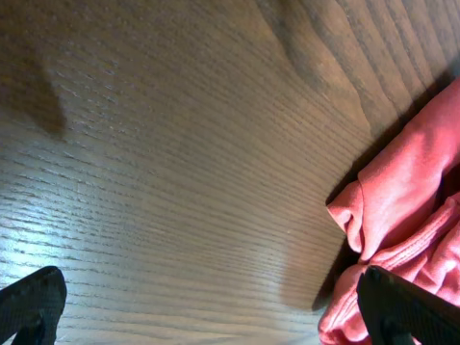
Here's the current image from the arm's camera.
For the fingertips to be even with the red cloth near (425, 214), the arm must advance 4.2 inches.
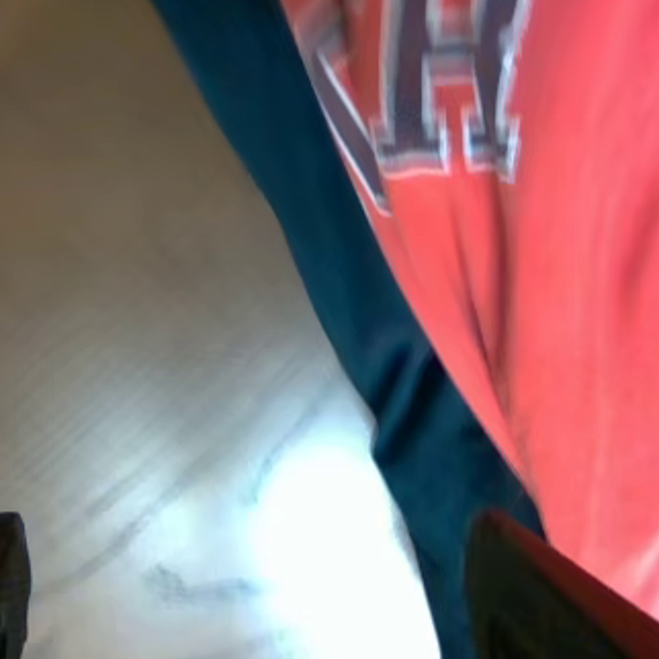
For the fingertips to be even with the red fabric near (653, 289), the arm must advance 2.8 inches.
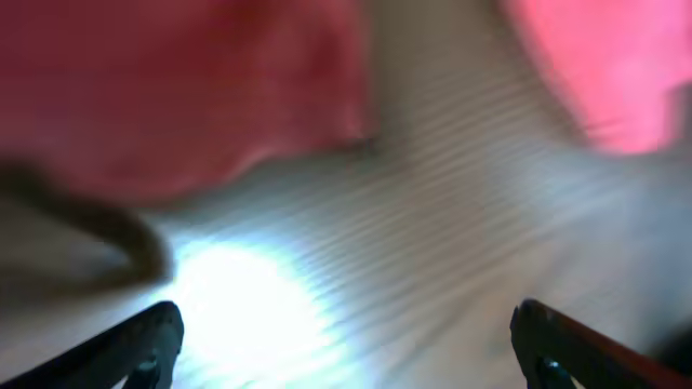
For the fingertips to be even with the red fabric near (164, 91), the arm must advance 1.0 inches.
